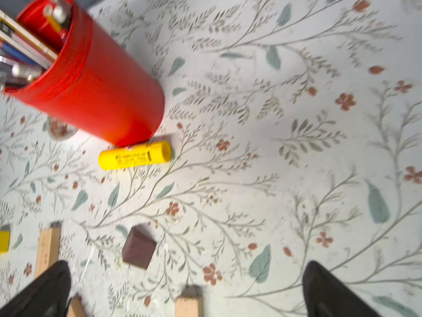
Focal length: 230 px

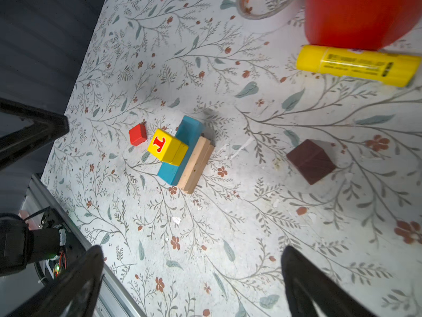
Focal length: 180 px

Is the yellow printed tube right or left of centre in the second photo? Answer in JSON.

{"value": "right"}

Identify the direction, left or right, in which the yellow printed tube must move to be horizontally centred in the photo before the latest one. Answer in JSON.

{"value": "right"}

